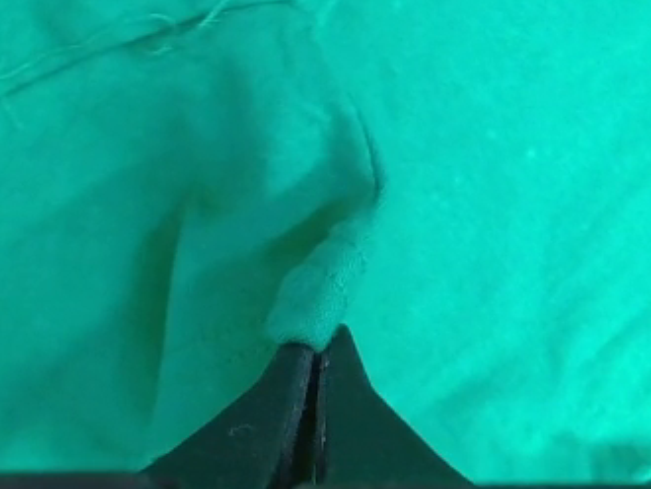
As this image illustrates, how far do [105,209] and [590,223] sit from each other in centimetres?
14.8

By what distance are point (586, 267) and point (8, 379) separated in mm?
171

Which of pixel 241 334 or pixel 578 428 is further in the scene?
pixel 578 428

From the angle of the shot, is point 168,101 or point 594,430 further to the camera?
point 594,430

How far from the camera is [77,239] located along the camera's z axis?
174mm

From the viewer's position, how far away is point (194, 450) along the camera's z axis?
3.40 inches

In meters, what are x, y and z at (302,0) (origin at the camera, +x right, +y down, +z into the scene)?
(-0.005, -0.058, 0.183)

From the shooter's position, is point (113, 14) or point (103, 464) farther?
point (103, 464)

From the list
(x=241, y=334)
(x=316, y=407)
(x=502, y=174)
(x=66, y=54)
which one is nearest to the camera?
(x=316, y=407)

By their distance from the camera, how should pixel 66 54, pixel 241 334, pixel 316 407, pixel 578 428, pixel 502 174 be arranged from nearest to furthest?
1. pixel 316 407
2. pixel 66 54
3. pixel 241 334
4. pixel 502 174
5. pixel 578 428

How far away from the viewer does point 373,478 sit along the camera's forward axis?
0.079 m

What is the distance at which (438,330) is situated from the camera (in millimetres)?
226

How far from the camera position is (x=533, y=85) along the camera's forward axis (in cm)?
21.8

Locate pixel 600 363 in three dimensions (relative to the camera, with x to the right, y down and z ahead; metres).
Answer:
(0.094, 0.041, 0.259)

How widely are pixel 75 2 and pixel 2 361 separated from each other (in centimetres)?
8.0

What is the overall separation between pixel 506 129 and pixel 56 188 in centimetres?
12.1

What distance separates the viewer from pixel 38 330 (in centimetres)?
17.5

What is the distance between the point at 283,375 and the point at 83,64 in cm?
9.0

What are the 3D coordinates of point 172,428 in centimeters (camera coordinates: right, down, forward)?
(-3.7, 4.5, 19.1)

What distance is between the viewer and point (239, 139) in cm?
18.4

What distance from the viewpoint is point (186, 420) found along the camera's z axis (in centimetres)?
19.0

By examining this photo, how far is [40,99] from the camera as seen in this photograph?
0.163 m
